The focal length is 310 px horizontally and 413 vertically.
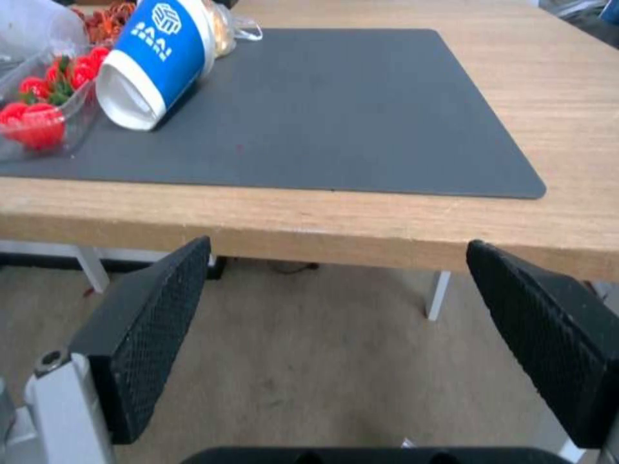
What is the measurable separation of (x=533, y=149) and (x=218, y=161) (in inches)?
10.90

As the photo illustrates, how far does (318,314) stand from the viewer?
109.7 centimetres

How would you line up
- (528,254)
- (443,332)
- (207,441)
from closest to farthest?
(528,254)
(207,441)
(443,332)

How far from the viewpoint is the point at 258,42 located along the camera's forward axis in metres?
0.503

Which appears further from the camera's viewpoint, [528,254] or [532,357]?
[528,254]

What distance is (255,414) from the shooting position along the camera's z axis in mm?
877

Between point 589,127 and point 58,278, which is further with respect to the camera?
point 58,278

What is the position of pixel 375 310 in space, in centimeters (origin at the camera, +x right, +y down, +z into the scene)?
(23.3, 20.3, 110.4)

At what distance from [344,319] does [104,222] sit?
3.037 feet

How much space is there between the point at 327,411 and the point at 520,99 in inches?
29.61

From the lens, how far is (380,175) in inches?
9.91

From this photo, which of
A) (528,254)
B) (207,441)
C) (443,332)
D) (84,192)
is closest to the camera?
(528,254)

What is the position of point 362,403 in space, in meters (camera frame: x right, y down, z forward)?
(0.152, 0.365, 0.894)

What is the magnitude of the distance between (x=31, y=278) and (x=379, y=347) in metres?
1.345

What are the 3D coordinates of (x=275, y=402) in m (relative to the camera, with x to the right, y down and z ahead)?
(-0.099, 0.366, 0.900)

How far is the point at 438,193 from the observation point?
0.767 feet

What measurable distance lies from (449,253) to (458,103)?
0.194m

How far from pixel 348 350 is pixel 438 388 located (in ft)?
0.914

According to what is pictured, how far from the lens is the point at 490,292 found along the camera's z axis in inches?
4.15

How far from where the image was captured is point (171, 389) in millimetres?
928

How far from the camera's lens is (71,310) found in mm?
1113

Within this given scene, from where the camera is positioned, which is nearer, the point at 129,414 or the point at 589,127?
the point at 129,414

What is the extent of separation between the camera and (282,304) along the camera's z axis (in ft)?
3.680
